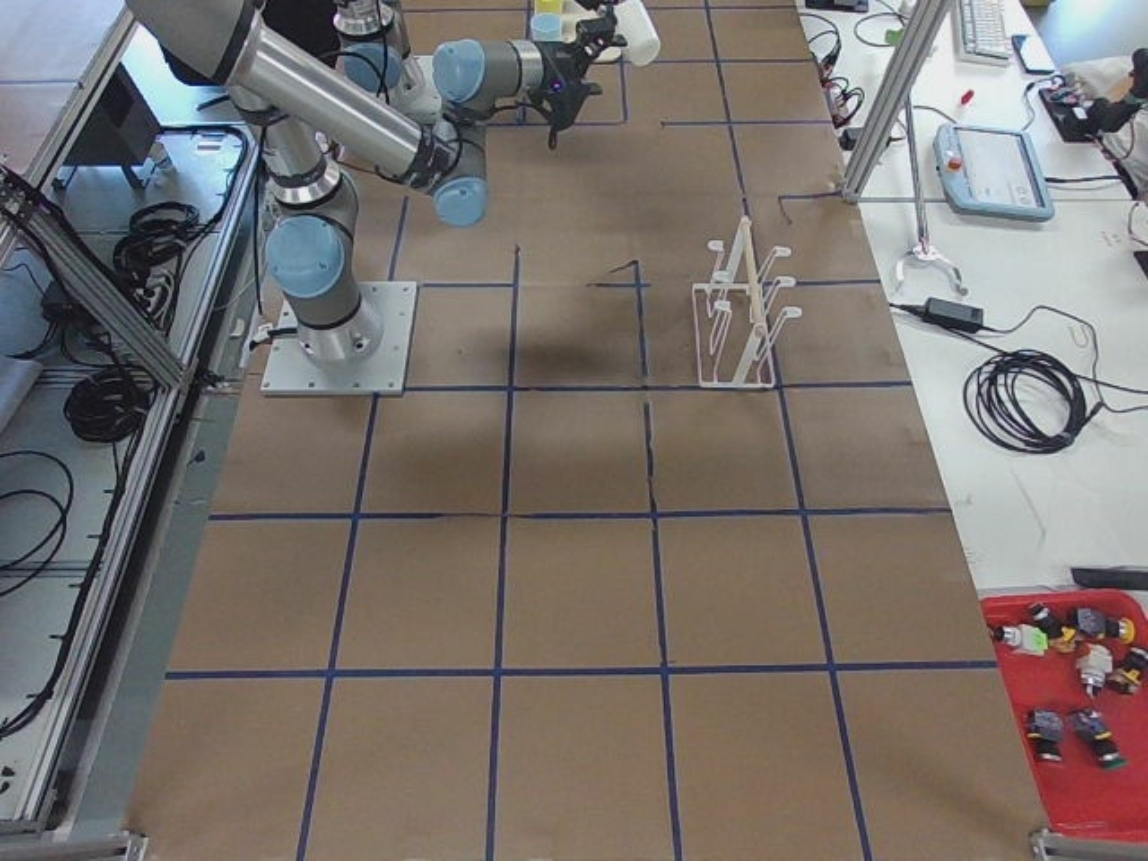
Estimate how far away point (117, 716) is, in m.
1.671
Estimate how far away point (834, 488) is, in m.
1.075
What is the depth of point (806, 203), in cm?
139.5
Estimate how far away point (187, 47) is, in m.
0.727
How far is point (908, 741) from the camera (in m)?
0.891
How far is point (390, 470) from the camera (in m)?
1.100
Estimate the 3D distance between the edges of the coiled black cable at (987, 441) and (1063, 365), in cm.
23.6
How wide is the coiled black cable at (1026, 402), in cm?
19.6
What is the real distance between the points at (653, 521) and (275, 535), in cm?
59.9
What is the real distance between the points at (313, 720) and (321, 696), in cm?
3.1
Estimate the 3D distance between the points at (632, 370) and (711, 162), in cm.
58.4
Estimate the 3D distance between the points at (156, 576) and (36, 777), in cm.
51.7
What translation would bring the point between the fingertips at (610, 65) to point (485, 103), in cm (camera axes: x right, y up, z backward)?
-19.1, -13.1, 14.1
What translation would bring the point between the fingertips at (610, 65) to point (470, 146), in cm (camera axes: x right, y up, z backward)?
-21.1, -19.5, 14.6
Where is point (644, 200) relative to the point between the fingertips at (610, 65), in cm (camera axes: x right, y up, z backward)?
8.9, -12.4, -30.1
